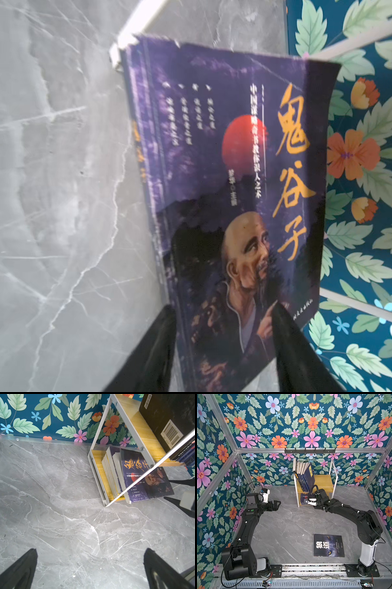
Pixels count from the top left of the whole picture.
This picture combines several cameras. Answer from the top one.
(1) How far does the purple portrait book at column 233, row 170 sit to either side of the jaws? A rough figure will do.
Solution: right: 1 cm
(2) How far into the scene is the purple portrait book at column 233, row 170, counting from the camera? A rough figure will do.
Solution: approx. 14 cm
